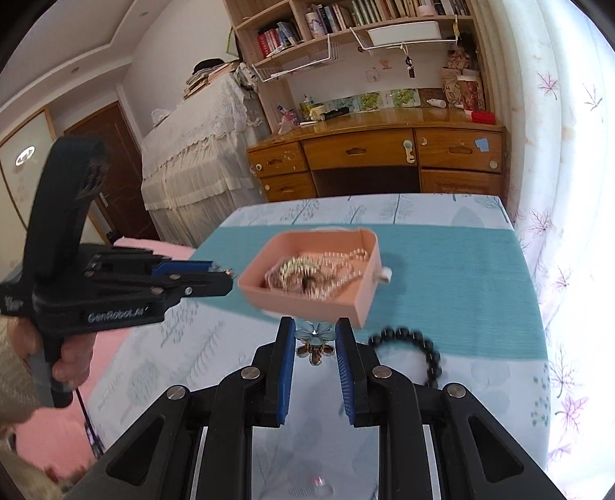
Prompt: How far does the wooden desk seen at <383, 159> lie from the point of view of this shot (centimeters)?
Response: 89.2 centimetres

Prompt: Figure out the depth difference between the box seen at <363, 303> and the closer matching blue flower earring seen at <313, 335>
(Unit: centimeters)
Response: 12.8 centimetres

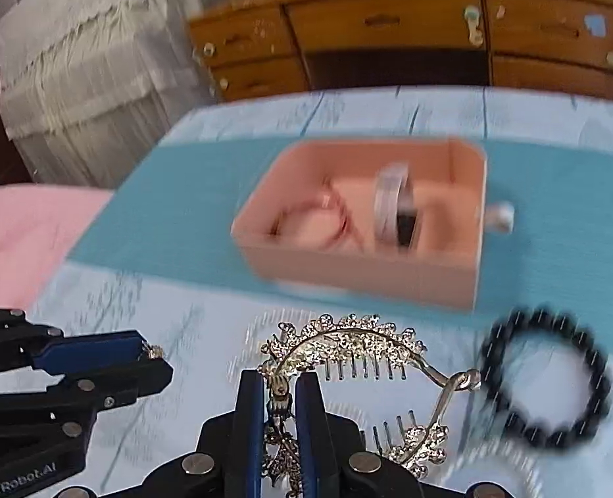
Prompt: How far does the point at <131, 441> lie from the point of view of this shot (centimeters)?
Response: 24.4 centimetres

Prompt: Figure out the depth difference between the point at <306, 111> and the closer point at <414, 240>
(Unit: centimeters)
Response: 20.8 centimetres

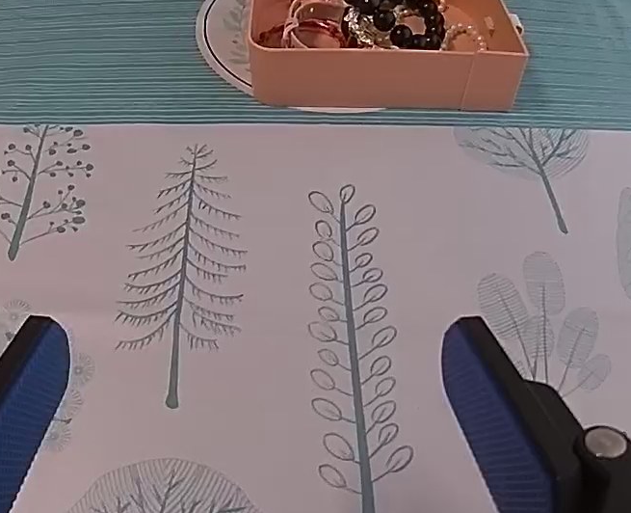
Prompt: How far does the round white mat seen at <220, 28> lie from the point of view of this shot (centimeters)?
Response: 41.8 centimetres

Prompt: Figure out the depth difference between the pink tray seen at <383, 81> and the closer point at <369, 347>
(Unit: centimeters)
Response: 7.1 centimetres

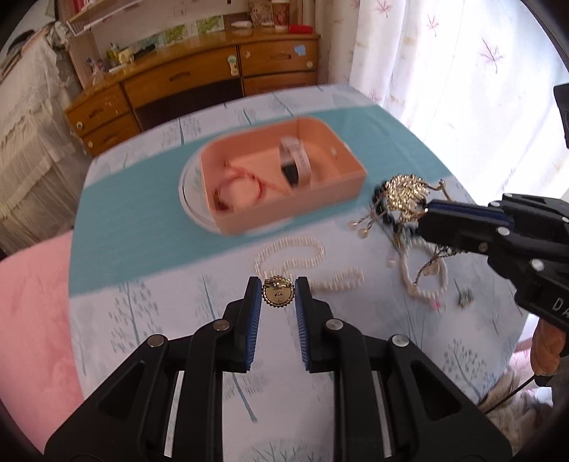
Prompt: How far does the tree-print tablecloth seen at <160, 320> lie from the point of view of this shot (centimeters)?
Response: 19.4 centimetres

